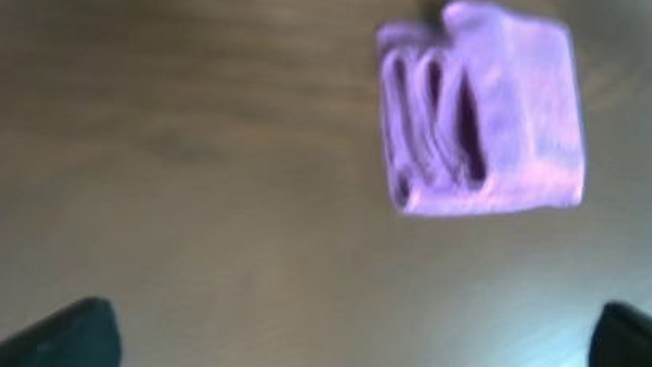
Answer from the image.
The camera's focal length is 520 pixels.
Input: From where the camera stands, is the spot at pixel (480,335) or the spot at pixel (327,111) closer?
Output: The spot at pixel (327,111).
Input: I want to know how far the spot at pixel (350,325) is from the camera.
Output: Around 0.259 m.
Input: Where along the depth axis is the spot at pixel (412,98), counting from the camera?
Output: Around 0.295 m.
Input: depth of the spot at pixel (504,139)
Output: Around 0.299 m.
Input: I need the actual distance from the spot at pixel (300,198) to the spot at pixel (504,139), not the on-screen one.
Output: Around 0.130 m.
